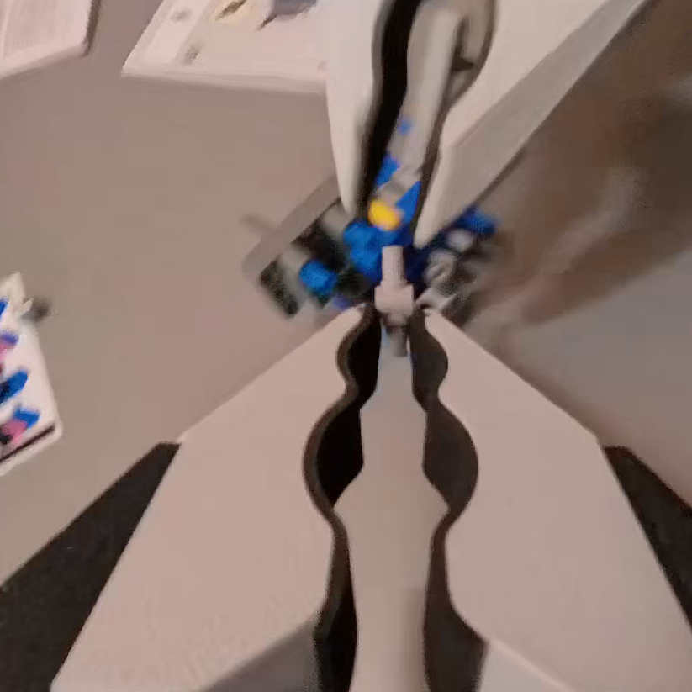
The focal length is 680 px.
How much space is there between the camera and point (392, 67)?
0.133 meters

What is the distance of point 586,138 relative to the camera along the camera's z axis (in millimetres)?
216

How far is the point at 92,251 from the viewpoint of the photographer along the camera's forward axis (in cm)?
26.5

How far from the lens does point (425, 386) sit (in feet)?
0.397

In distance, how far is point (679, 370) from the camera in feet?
0.566

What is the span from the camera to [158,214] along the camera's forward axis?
0.864 feet

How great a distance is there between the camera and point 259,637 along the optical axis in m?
0.069

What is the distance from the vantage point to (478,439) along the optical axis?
0.096m
